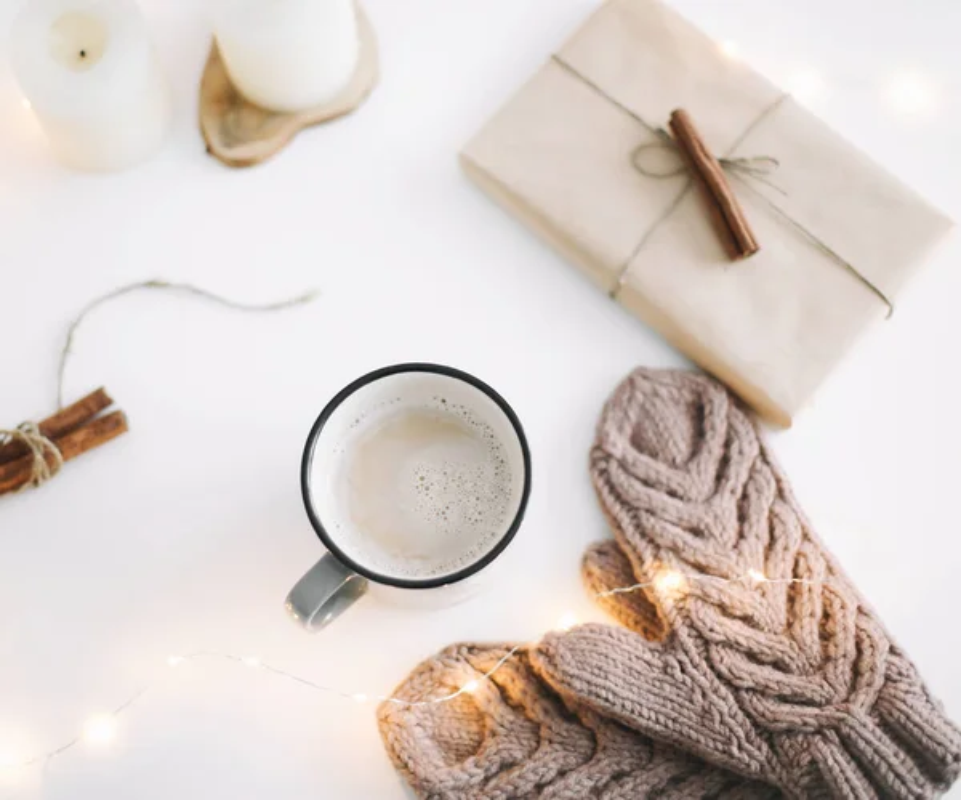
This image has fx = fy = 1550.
The estimated depth of the black rim of mug at (x=311, y=459) from the camera is 579 mm.
The estimated depth of the twine knot at (x=679, y=167) from the camera is 664 mm.
The estimated depth of point (x=852, y=348) from the camera is 648 mm.
The estimated depth of point (x=71, y=96) from the camera is 634 mm.
The estimated depth of point (x=362, y=355) from the camera is 658 mm.
The estimated depth of point (x=247, y=276) from the camera is 666 mm.
